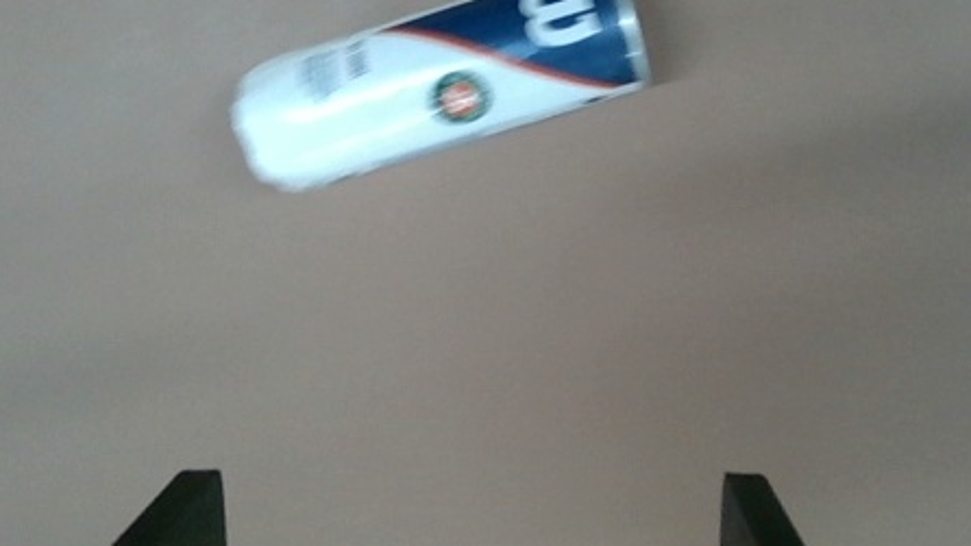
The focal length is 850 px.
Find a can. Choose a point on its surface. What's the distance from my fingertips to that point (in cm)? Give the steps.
Where the fingertips would meet: at (474, 521), depth ≈ 16.4 cm
Can: at (543, 46), depth ≈ 41.3 cm
Ahead = object depth − fingertip depth = 41.3 − 16.4 = 24.9 cm
Right of the fingertips ≈ 1.8 cm
Down from the fingertips ≈ -13.9 cm
Straight-line distance = √(ahead² + right² + down²) = √(24.9² + 1.8² + (-13.9)²) = 28.6 cm
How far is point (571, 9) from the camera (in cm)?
41.1
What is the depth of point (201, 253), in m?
0.528
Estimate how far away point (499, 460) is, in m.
0.547
